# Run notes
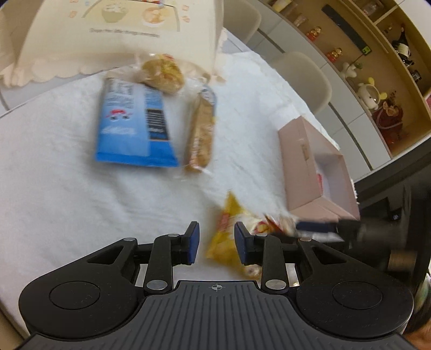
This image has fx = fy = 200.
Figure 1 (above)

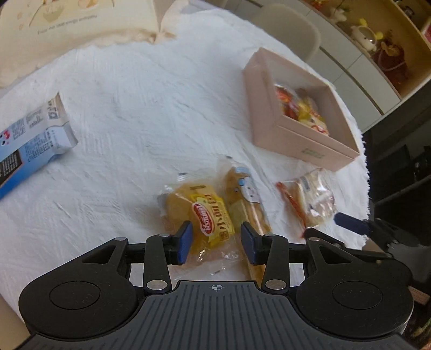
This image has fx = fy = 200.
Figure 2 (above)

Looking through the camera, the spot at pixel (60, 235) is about 0.15 meters away.
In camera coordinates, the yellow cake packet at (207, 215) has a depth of 0.17 meters.
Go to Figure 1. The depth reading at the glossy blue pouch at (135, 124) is 0.21 meters.
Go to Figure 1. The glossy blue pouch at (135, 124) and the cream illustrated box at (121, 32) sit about 0.18 meters from each other.
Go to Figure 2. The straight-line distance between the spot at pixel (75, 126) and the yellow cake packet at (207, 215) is 0.19 meters.
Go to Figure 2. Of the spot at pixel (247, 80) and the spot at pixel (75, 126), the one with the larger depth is the spot at pixel (247, 80).
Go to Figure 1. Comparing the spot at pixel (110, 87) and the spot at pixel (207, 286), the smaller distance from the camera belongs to the spot at pixel (207, 286).
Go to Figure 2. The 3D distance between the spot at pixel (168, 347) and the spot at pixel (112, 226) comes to 0.16 meters.
